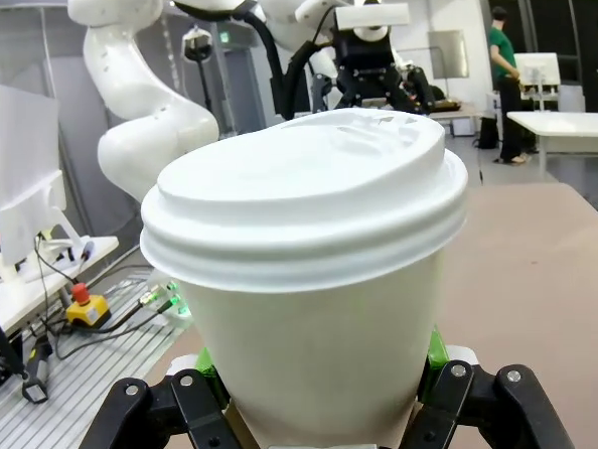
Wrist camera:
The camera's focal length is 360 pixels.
Measured from the camera, pixel (x=57, y=331) is seventy-one centimetres away.
Seen from the camera, pixel (x=102, y=214) lies at a depth of three hundred twenty-two centimetres.
The scene depth at pixel (x=112, y=104) is fifty-eight centimetres.
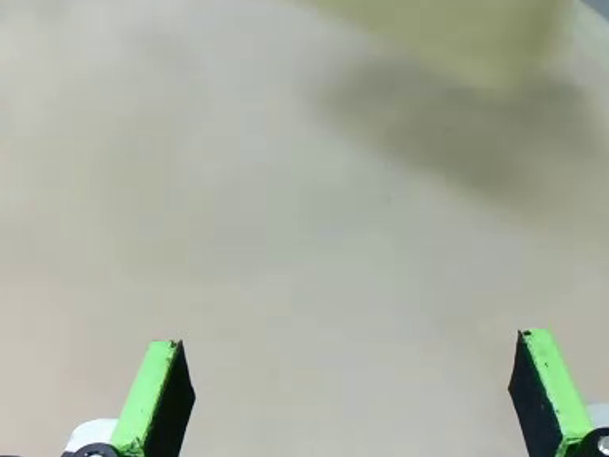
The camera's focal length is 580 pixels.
Measured from the camera, pixel (x=396, y=323) is thirty-one centimetres away.
Seen from the camera, pixel (x=241, y=97) lies at a depth of forty-four centimetres.
The scene depth at pixel (x=260, y=130) is forty-two centimetres.
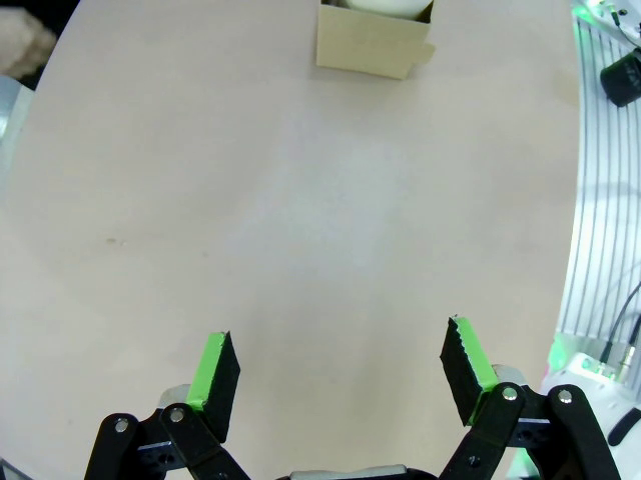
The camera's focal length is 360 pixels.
Measured from the camera, pixel (x=599, y=397) is thirty-three centimetres away.
Seen from the camera, pixel (x=546, y=81) lies at a depth of thirty-two centimetres.
The scene depth at pixel (x=460, y=280) is thirty centimetres.
